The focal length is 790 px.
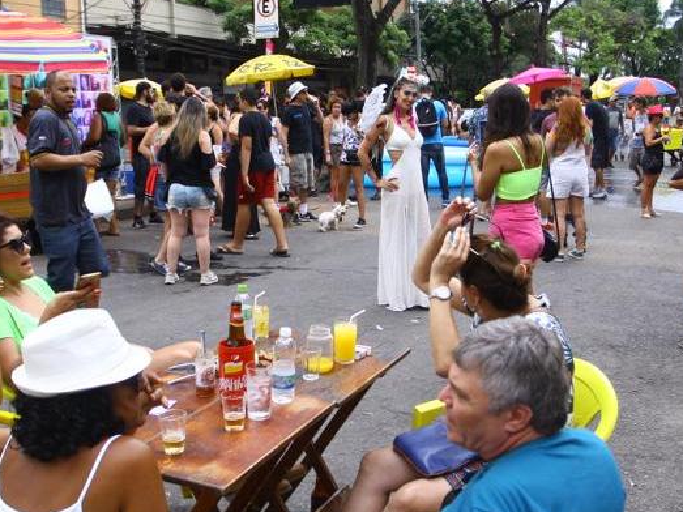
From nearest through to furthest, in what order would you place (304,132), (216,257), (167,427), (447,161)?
(167,427)
(216,257)
(304,132)
(447,161)

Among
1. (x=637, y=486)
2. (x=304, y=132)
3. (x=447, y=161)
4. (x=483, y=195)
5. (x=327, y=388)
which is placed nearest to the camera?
(x=327, y=388)

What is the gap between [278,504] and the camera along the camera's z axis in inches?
121

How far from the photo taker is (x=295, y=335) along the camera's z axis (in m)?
3.67

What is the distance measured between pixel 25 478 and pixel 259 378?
93 centimetres

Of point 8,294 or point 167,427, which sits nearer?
point 167,427

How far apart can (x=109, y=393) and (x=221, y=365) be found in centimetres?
87

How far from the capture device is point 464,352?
181cm

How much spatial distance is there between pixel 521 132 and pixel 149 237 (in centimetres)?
615

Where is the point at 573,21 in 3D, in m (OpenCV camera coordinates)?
(13.67, -13.79, 46.12)

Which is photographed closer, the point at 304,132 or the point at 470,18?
the point at 304,132

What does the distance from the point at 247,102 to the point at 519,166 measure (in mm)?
4746

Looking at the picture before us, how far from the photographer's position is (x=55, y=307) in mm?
3145

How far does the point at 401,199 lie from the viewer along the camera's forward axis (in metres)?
6.36

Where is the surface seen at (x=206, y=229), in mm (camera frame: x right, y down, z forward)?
(-1270, -256, 7473)

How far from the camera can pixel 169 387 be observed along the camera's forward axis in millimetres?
2987

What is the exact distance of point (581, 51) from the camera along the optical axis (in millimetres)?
52225

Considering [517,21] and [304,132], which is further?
[517,21]

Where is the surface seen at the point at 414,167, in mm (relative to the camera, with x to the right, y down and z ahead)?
(591, -714, 6375)

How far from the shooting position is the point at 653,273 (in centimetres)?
790

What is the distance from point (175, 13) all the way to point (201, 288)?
25.3 meters

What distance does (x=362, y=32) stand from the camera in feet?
62.2

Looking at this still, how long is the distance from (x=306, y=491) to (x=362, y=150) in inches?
145
